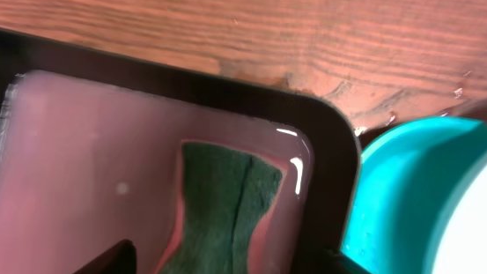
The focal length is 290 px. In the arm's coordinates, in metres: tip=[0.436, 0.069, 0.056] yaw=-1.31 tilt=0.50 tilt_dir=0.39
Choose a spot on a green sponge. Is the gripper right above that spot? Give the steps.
Green sponge: at (230, 181)
Going straight down, the gripper lands at: (230, 222)
Offset right in the image ≈ 0.001 m
Offset up in the image ≈ 0.022 m
Image right, in the arm's axes = (cos(yaw), sin(yaw)) = (cos(-1.31), sin(-1.31)) = (0.258, -0.966)
Image up, in the arm's axes = (-sin(yaw), cos(yaw)) = (0.966, 0.258)
Move = offset right × image right + offset up × image up = 0.001 × (0.258, -0.966) + 0.022 × (0.966, 0.258) = (0.022, 0.005) m
New position = tip + move = (0.436, 0.069) + (0.022, 0.005) = (0.458, 0.074) m
Length of the move = √(0.022² + 0.005²) = 0.023 m
Lined up (within 0.02 m)? 0.023 ≥ 0.02, so no
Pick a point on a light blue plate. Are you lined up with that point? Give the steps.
Light blue plate: at (420, 158)
Going straight down, the gripper lands at: (230, 222)
Offset right in the image ≈ 0.096 m
Offset up in the image ≈ 0.034 m
Image right, in the arm's axes = (cos(yaw), sin(yaw)) = (cos(-1.31), sin(-1.31)) = (0.258, -0.966)
Image up, in the arm's axes = (-sin(yaw), cos(yaw)) = (0.966, 0.258)
Move = offset right × image right + offset up × image up = 0.096 × (0.258, -0.966) + 0.034 × (0.966, 0.258) = (0.058, -0.084) m
New position = tip + move = (0.436, 0.069) + (0.058, -0.084) = (0.494, -0.015) m
Length of the move = √(0.058² + (-0.084)²) = 0.102 m
Lined up (within 0.02 m)? 0.102 ≥ 0.02, so no
